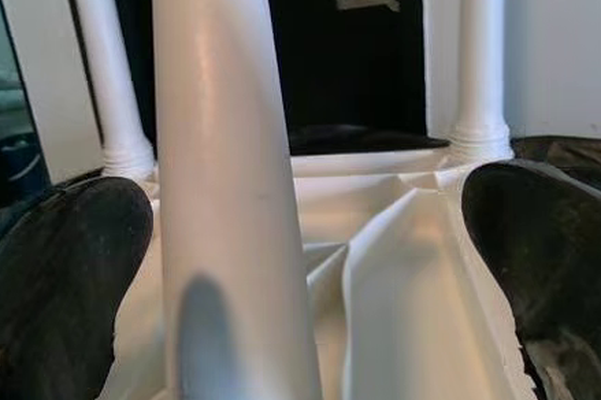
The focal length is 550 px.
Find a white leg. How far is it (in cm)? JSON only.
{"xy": [243, 362], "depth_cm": 11.9}
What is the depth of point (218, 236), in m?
0.137
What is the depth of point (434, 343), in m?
0.285
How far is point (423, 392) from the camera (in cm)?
25.1
